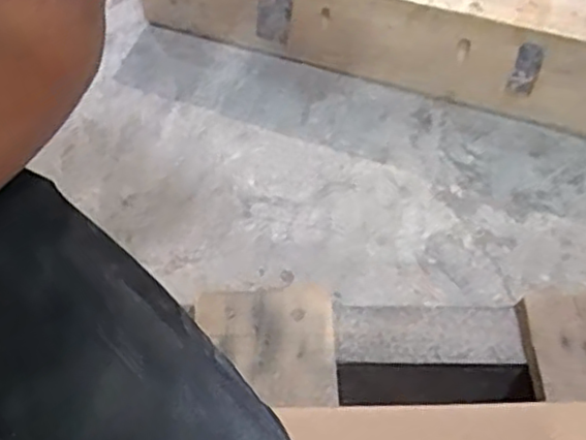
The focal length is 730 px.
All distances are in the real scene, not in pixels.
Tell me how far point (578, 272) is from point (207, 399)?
45.1 cm

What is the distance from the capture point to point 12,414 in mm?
280

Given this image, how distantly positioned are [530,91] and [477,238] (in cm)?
16.2

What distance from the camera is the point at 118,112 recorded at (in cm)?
77.4

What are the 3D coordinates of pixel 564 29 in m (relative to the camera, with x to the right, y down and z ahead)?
(0.241, -0.170, 0.697)

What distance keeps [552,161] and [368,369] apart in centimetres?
34.4

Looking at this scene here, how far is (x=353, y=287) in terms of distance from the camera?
635 mm

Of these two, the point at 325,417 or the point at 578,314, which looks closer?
the point at 325,417

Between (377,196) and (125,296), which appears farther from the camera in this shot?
(377,196)

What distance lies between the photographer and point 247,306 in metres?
0.492

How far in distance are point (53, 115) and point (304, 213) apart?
0.411 meters

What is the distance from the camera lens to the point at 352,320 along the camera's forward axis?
1.652 ft

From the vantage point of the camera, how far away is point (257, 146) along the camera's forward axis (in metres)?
0.740

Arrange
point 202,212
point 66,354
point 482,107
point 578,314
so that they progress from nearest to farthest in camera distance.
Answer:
point 66,354 < point 578,314 < point 202,212 < point 482,107

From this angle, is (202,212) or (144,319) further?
(202,212)

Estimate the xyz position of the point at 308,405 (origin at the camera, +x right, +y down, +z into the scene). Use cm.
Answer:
(0.8, 11.6, 44.8)

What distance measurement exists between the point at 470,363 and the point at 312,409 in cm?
11.4

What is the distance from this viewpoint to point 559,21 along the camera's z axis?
70.9cm

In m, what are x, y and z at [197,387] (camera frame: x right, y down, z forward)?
(-0.041, 0.072, 0.304)

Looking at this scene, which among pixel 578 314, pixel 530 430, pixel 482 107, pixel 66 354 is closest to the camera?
pixel 66 354

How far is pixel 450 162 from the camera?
735 mm

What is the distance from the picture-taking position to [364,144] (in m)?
0.742

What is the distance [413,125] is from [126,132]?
0.296 m
